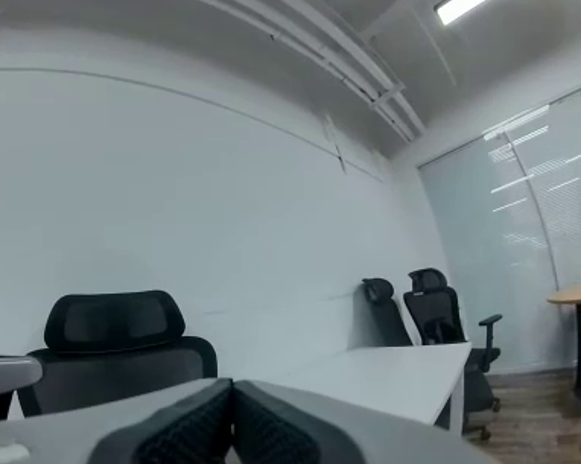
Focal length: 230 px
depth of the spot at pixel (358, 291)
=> ~148.2cm
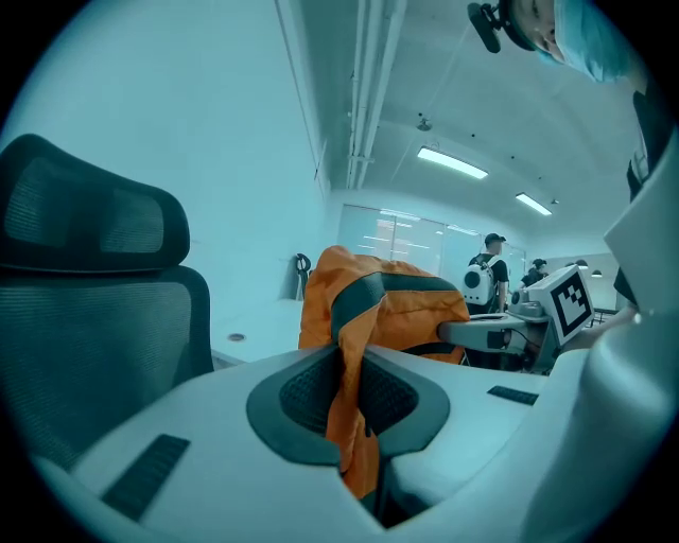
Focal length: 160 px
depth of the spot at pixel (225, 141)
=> ~39.2cm
